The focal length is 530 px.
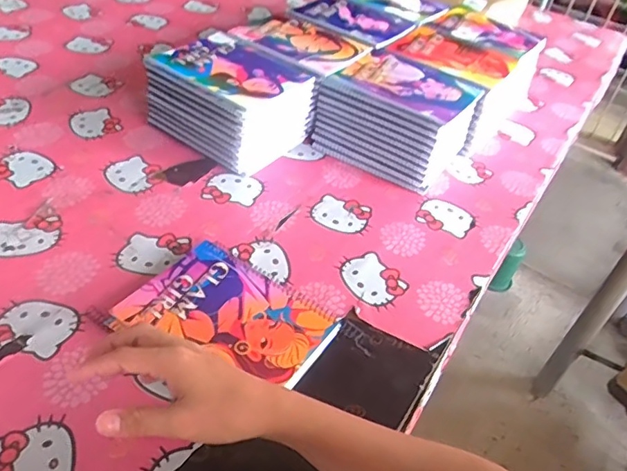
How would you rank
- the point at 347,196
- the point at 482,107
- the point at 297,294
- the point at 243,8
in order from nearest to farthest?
the point at 297,294, the point at 347,196, the point at 482,107, the point at 243,8

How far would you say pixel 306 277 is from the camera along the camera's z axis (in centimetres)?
65.1

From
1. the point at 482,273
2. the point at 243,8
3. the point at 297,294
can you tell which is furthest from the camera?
the point at 243,8

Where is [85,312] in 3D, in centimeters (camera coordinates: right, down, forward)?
(-24.7, 8.3, 57.2)

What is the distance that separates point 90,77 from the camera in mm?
953

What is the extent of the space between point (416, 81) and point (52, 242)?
58.4 cm

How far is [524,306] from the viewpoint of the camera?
6.666ft

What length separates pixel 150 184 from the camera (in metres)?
0.753

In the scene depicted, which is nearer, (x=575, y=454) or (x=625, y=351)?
(x=575, y=454)

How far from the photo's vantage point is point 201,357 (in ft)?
1.287

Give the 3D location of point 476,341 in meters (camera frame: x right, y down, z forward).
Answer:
(0.562, 0.364, 1.820)

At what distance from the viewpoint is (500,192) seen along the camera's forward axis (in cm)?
85.8

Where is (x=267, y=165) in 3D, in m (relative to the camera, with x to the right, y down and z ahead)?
(-0.071, -0.107, 0.813)

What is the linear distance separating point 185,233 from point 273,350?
22.2 centimetres

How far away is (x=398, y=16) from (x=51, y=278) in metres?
0.830

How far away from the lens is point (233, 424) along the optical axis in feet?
1.222

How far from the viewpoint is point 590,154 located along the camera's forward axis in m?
2.006

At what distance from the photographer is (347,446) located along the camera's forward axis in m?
0.401

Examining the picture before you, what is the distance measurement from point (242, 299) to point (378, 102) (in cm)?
38.5

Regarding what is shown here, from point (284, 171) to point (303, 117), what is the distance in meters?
0.095

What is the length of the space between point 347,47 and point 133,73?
0.399 metres

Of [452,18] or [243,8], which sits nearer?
[452,18]

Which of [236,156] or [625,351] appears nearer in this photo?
[236,156]
